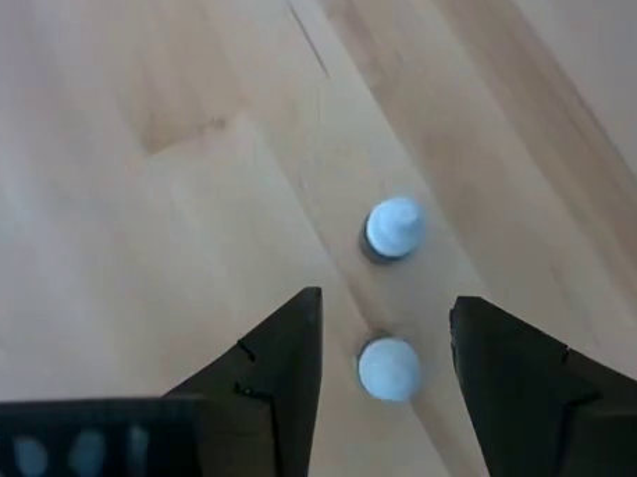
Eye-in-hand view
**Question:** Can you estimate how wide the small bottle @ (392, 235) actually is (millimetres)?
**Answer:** 19 mm.

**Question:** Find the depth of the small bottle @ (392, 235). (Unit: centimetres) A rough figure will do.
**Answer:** 13 cm.

